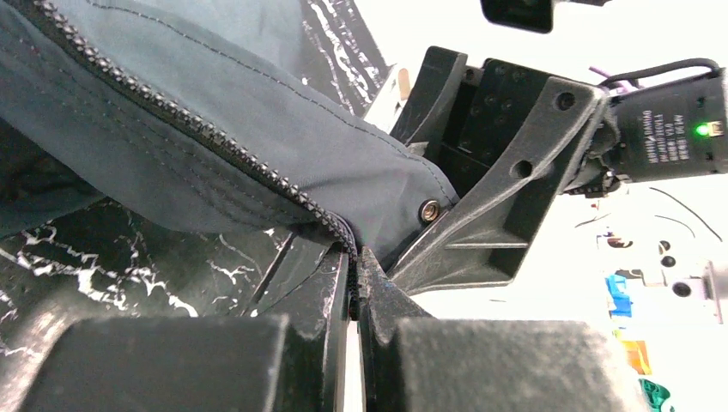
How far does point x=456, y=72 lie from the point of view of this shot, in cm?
19.0
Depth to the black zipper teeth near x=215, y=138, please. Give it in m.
0.114
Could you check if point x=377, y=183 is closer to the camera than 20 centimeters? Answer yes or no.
yes
